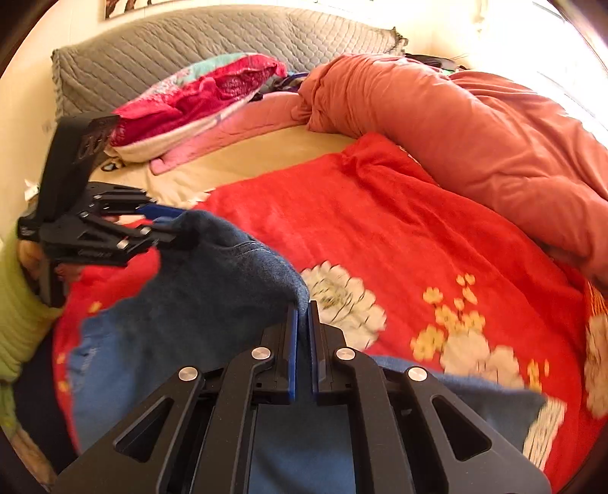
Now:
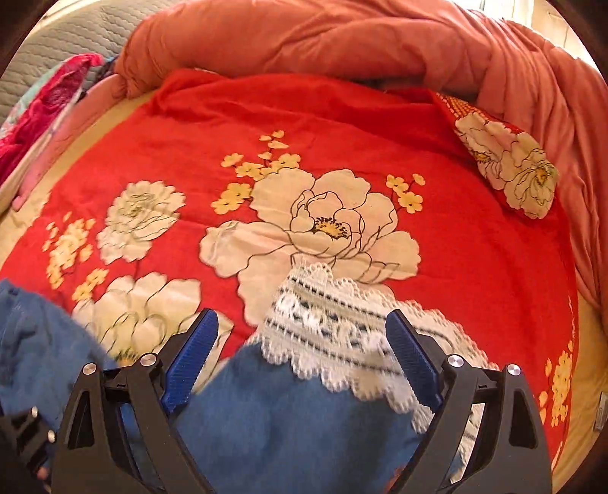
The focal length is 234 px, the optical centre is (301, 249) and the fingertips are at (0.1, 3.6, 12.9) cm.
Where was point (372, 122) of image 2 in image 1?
[538, 297]
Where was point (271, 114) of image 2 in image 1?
[469, 253]
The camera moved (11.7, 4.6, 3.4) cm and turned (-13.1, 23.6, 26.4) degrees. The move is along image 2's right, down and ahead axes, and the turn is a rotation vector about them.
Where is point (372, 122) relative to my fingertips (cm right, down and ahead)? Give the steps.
In image 1: (538, 297)
Lens distortion: significant, but it mostly cancels in the depth
Corrected for the turn = (538, 297) rotated by (13.1, -23.6, -26.4) degrees = (386, 173)
Shift in y = 173 - 122 = 51 px
Pixels from centre = 173 - 249 = -76 px
Depth = (focal length · move down - pixels from centre · move ahead) / shift = (234 · 4.6 - (-76) · 3.4) / 51 = (1076.4 - (-258.4)) / 51 = 1334.8 / 51 = 26.2 cm
Right of the camera ≈ 9.2 cm
Down from the camera ≈ -16.6 cm
Offset = (right, down, depth) - fingertips = (9.2, -16.6, 26.2) - (0.1, 3.6, 12.9) = (9.1, -20.2, 13.3) cm
Between the fingers? no
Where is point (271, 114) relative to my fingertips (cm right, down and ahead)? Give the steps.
In image 1: (469, 253)
Lens distortion: too large to triangulate
Estimated depth ≈ 27.7 cm
Right of the camera ≈ -4.0 cm
Down from the camera ≈ -18.3 cm
Offset = (right, down, depth) - fingertips = (-4.0, -18.3, 27.7) - (0.1, 3.6, 12.9) = (-4.1, -21.9, 14.8) cm
Between the fingers? no
